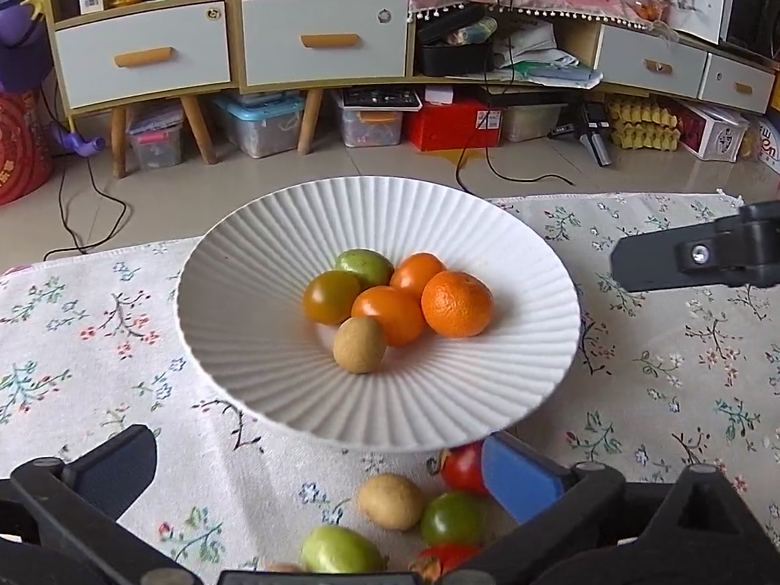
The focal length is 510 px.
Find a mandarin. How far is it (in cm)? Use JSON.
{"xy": [455, 304], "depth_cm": 23.7}
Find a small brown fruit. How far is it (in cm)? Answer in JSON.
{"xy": [360, 345], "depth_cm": 23.6}
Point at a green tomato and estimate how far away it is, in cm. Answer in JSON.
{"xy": [452, 517], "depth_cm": 18.2}
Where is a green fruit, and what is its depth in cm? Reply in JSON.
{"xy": [340, 550], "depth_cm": 17.2}
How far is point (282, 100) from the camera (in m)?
1.090
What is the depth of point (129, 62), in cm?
88.1
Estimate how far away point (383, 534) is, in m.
0.197
